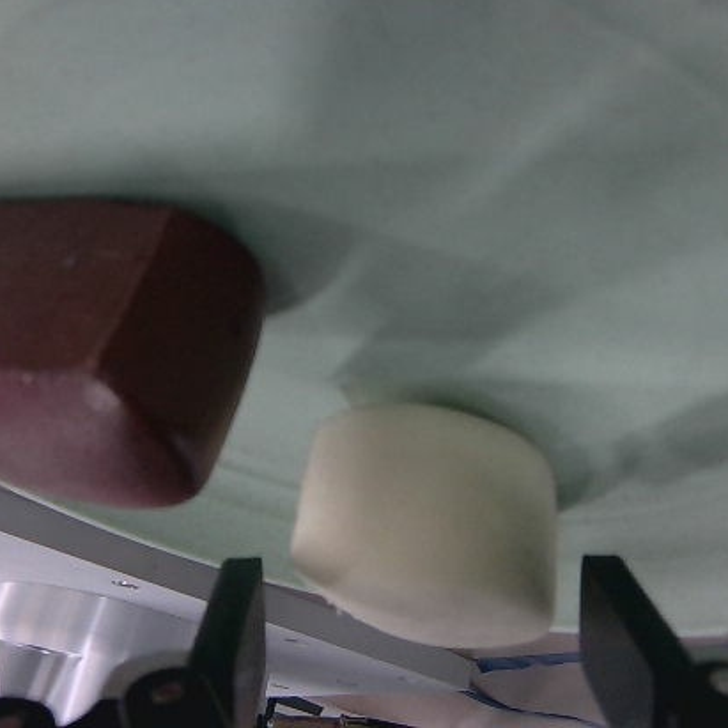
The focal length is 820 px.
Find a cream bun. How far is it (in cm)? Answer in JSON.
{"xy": [431, 525], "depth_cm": 14.0}
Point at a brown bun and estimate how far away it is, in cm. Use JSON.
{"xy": [69, 346], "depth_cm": 10.2}
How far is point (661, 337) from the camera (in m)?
0.12
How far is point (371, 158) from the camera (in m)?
0.10
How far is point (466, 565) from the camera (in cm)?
13.8
